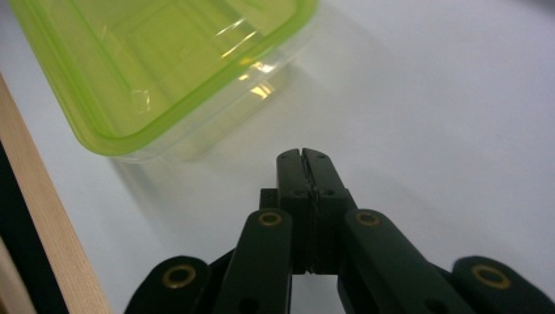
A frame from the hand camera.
1. How distant is the point at (347, 224) from the point at (483, 30)? I need it in inches. Reply in plain English.
It comes to 6.0 inches.
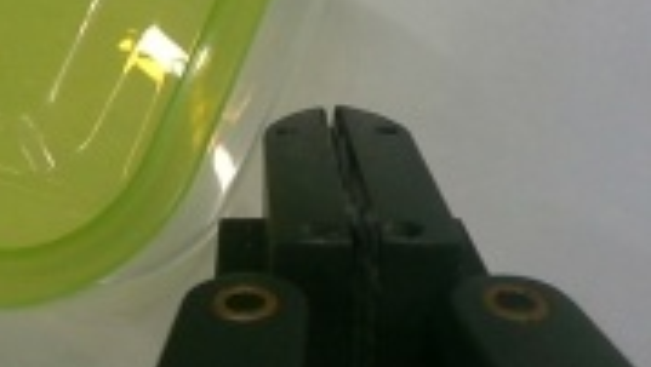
2. How distant is the point at (416, 248) from the point at (612, 81)? I need it in inches. Reply in plain English.
It comes to 3.7 inches.
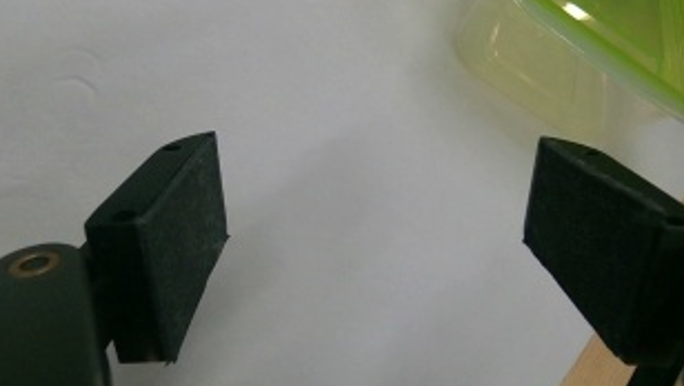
3. How distant is the point at (534, 298) from the point at (554, 202)? I need it in inches. Reply in plain English.
It comes to 3.5 inches.
